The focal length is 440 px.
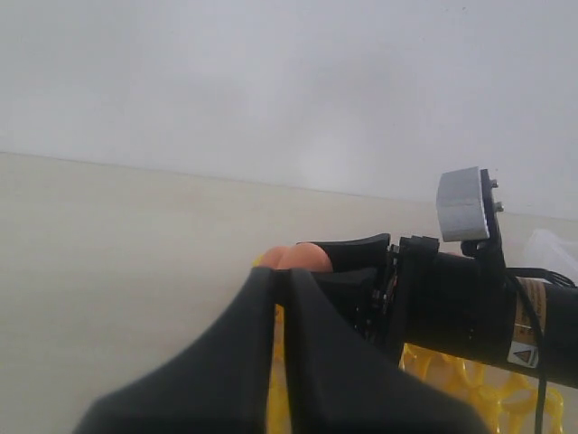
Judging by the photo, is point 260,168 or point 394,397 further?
point 260,168

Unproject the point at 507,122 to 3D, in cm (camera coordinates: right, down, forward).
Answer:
(29.9, -10.1, 61.0)

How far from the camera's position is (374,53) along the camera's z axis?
55.4 centimetres

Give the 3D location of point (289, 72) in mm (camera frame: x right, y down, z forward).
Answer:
(3, -157, 561)

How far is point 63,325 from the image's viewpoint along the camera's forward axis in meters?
0.36

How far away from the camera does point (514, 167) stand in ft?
2.12

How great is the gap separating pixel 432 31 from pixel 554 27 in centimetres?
14.9

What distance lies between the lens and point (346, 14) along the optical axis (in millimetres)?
529

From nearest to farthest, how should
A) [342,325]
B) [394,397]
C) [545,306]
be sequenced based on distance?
[394,397], [342,325], [545,306]

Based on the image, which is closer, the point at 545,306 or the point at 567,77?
the point at 545,306

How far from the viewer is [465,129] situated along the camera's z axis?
613mm

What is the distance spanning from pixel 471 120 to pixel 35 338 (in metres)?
0.56

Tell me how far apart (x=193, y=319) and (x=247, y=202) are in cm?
22.8

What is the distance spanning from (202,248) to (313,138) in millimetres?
228

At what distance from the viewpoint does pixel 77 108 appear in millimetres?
575

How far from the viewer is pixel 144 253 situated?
1.495 ft

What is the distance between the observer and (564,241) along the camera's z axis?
0.48 metres

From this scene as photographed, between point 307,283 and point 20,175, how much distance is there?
0.57 m

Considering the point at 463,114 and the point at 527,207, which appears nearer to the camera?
the point at 463,114

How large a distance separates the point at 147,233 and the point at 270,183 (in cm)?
21.1

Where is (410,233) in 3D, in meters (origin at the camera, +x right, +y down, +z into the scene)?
(0.161, 0.048, 0.581)

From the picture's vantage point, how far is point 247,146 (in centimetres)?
61.2

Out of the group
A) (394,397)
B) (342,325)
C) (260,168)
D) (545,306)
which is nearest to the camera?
(394,397)
